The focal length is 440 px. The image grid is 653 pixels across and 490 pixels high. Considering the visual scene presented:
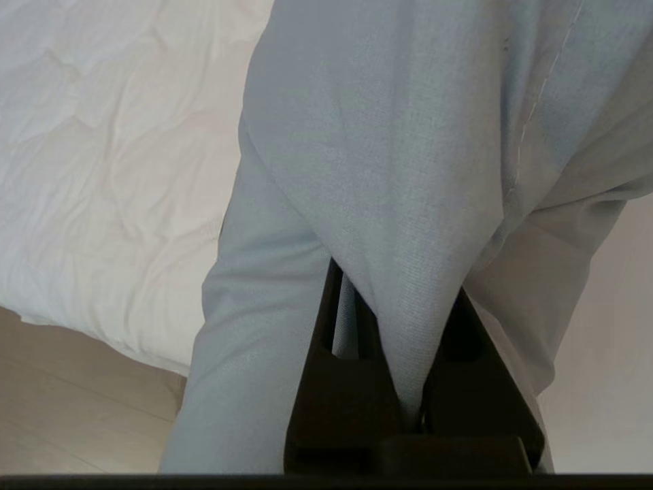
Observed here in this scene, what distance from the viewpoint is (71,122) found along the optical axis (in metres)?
0.789

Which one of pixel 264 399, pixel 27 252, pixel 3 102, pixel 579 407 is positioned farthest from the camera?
pixel 3 102

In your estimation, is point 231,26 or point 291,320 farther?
point 231,26

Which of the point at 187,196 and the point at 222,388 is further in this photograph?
the point at 187,196

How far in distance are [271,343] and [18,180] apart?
2.911ft

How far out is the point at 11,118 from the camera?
0.898 meters

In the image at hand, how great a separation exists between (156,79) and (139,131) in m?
0.088

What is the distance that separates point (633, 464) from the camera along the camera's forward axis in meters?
0.303

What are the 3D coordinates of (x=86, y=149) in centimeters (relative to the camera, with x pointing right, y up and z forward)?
(-39.5, 15.7, 74.4)

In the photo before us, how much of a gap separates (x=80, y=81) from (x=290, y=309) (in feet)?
2.843

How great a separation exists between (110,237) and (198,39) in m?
0.325

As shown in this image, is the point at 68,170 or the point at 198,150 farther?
the point at 68,170

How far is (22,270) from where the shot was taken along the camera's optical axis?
74.3 cm

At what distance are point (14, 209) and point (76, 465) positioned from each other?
93.3 cm

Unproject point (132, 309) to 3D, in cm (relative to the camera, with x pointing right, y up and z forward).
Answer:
(-25.9, -8.7, 60.0)

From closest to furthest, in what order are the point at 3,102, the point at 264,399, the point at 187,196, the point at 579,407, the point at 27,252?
the point at 264,399
the point at 579,407
the point at 187,196
the point at 27,252
the point at 3,102

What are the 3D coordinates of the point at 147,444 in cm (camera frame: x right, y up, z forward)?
(-50.4, -56.4, 125.9)

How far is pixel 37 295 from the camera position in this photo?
2.332ft

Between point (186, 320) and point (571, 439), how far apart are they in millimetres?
427

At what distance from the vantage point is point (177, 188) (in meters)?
0.610

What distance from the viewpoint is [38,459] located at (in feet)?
4.746

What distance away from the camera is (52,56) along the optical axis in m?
0.892

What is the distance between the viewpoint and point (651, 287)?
311 mm
